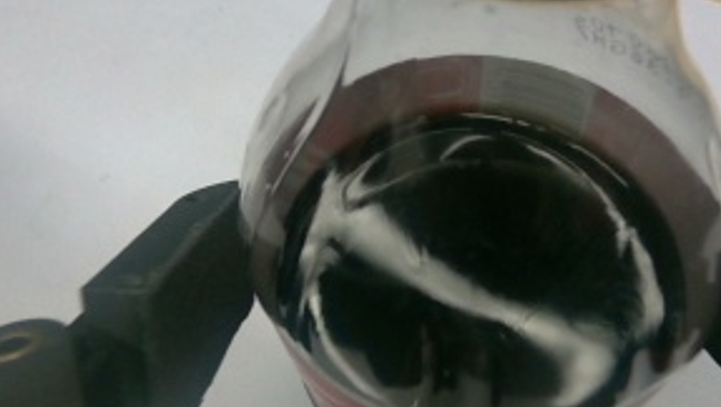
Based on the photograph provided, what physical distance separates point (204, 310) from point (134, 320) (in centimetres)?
1.2

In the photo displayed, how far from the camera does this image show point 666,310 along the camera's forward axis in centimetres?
6.5

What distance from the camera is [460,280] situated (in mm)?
63

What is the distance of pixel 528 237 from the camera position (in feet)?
0.205

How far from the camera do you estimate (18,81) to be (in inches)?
10.40

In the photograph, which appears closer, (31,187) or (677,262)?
(677,262)

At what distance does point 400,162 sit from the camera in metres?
0.065

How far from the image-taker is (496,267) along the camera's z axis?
0.063 metres

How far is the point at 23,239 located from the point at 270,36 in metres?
0.136

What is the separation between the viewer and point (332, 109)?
6.7 centimetres

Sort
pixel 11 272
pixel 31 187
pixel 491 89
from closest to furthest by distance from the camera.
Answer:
pixel 491 89 < pixel 11 272 < pixel 31 187

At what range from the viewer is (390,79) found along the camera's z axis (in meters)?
0.064

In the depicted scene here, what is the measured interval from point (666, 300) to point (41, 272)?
0.196 meters

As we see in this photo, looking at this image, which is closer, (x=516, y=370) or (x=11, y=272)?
(x=516, y=370)

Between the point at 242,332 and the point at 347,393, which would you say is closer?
the point at 347,393

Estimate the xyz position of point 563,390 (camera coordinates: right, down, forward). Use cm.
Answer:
(2.4, 2.2, 6.2)

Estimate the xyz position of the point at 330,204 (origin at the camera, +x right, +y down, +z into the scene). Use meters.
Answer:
(-0.004, 0.000, 0.069)

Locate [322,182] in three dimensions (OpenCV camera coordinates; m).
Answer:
(-0.005, -0.003, 0.069)

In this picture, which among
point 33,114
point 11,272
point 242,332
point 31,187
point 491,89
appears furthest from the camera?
point 33,114

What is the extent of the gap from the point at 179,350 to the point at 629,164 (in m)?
0.061

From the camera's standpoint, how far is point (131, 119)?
239mm

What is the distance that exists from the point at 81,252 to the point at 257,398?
8.7 centimetres

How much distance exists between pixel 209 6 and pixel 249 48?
0.157 ft
